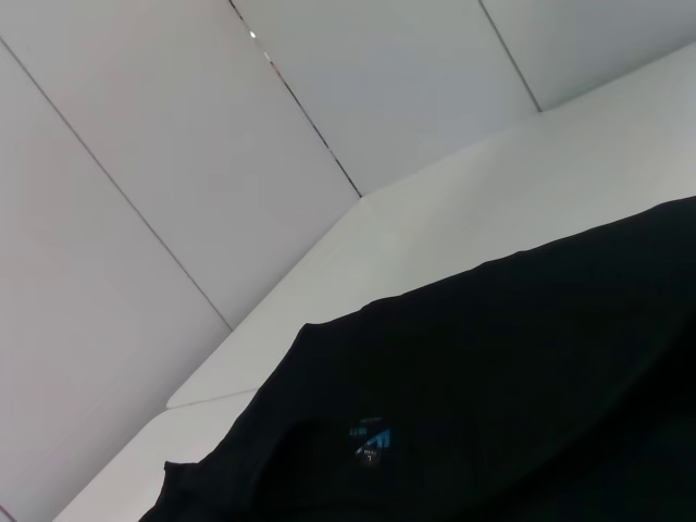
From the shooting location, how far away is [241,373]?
32.64 inches

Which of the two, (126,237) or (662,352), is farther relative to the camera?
(126,237)

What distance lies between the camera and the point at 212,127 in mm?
1104

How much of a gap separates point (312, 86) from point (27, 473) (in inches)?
30.08

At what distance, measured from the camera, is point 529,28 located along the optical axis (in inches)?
37.86

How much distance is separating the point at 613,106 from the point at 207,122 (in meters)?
0.629

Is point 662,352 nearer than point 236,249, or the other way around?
point 662,352

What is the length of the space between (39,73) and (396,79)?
542 mm

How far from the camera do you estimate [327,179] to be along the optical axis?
1.252 meters

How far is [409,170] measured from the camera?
1207 mm

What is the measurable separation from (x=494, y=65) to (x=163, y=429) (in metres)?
0.708

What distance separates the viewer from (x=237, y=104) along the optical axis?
1146mm

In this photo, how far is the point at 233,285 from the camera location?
42.41 inches

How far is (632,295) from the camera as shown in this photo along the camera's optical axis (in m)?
0.454

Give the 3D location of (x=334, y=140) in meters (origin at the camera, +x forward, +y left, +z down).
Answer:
(1.245, 0.038, -0.231)

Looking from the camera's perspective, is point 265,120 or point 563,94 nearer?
point 563,94

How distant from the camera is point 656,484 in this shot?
0.305m

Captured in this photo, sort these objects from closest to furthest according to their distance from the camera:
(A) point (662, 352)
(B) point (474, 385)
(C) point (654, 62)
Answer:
(A) point (662, 352) < (B) point (474, 385) < (C) point (654, 62)

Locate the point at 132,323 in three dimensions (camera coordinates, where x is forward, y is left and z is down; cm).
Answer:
(95.4, 32.0, 8.8)

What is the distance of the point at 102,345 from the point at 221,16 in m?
0.602

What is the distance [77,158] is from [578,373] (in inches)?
30.85

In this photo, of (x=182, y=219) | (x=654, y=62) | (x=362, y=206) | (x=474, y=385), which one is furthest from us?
(x=362, y=206)

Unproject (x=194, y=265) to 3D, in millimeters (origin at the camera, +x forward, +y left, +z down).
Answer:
(1037, 252, 5)
